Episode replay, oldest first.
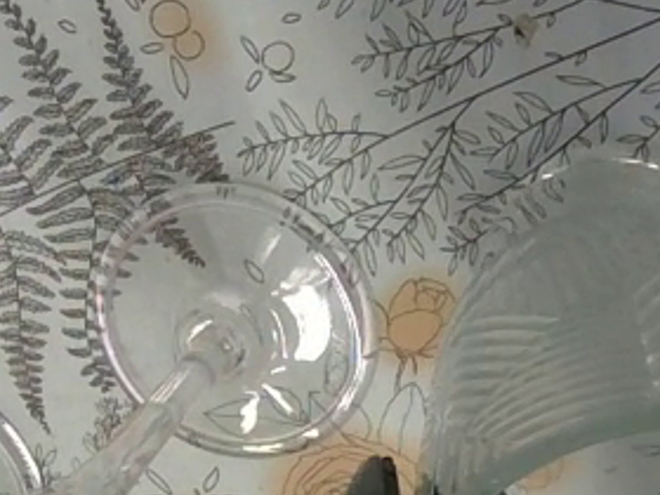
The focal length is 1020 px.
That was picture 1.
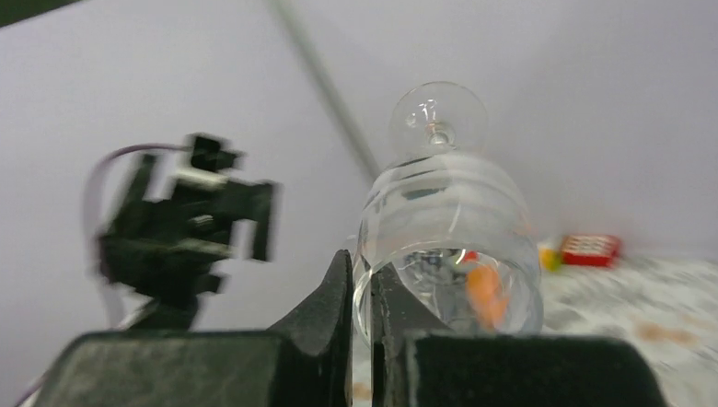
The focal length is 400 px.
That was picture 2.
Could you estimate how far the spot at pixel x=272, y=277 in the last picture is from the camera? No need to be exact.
approx. 98 centimetres
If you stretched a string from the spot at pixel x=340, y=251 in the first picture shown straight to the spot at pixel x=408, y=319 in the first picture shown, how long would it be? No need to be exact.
approx. 2 centimetres
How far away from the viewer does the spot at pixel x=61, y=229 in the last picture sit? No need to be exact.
approx. 74 centimetres
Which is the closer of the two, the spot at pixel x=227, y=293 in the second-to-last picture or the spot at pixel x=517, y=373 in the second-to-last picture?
the spot at pixel x=517, y=373 in the second-to-last picture
